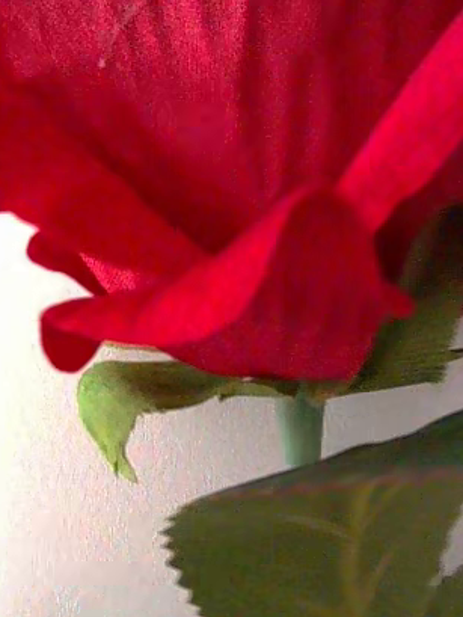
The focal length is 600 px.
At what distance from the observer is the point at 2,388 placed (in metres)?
0.11

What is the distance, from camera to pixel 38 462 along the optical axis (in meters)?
0.11

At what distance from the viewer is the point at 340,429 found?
0.10 meters

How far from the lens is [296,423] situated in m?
0.10

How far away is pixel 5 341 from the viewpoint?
114 millimetres

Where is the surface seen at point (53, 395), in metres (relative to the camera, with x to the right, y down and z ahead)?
(-0.034, 0.017, 0.112)

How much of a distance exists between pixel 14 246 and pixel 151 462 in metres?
0.05

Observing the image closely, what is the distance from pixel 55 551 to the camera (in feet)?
0.36

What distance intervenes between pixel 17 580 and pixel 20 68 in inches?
3.61

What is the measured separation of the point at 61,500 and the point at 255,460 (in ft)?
0.12

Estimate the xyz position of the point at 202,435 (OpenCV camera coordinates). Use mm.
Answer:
(-5, 23, 108)

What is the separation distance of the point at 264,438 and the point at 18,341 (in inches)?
1.98

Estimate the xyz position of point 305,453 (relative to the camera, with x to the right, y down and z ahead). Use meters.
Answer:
(0.013, 0.025, 0.100)

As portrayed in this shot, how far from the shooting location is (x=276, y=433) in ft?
0.35

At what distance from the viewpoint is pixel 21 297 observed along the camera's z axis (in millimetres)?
114

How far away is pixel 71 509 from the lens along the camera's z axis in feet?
0.36
